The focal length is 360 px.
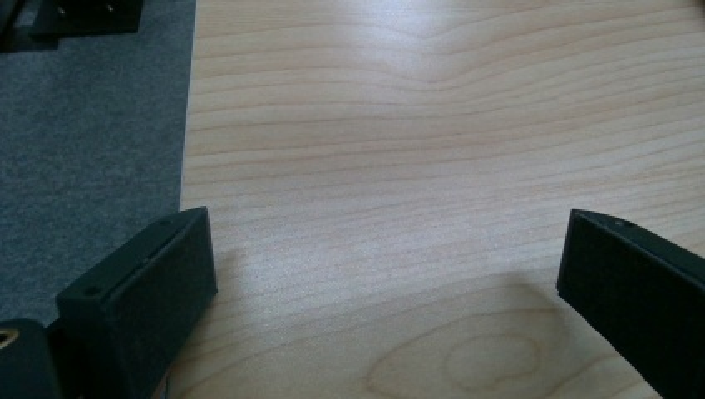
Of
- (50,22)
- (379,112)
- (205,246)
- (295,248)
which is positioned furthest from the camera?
(50,22)

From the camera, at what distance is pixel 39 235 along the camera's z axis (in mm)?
789

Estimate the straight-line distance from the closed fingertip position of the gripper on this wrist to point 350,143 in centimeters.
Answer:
2.9

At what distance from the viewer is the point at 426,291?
98 millimetres

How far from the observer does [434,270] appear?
0.331ft

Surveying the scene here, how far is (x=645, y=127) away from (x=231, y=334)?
0.153m

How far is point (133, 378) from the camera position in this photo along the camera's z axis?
5.8 cm

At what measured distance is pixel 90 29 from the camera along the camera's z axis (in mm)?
1079

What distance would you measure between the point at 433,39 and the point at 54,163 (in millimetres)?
1055

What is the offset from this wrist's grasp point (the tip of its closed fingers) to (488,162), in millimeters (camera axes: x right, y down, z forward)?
(35, -20, 5)

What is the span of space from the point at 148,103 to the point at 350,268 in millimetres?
1069

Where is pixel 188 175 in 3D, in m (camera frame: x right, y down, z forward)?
(-0.051, -0.008, 0.113)

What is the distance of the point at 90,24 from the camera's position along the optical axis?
3.573 feet

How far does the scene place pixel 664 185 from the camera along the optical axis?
0.383 ft

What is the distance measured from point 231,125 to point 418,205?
0.068 meters

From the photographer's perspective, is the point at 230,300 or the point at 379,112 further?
the point at 379,112

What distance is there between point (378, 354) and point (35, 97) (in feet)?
4.194

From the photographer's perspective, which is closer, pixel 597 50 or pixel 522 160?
pixel 522 160

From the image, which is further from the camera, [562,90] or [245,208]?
[562,90]

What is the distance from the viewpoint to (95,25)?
108.5 centimetres

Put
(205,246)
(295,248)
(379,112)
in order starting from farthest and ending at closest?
1. (379,112)
2. (295,248)
3. (205,246)

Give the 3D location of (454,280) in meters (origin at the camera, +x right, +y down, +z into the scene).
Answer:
(0.028, 0.022, 0.100)

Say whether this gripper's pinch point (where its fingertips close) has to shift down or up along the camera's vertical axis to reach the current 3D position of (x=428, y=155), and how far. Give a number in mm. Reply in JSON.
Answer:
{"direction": "up", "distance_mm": 22}

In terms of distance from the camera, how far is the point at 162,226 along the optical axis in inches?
2.94

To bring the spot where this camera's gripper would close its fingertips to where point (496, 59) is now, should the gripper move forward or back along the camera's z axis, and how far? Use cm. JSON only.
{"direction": "forward", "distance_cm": 2.9}

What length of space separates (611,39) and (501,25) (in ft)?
0.152

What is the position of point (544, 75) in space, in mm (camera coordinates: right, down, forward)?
(74, -48, 139)
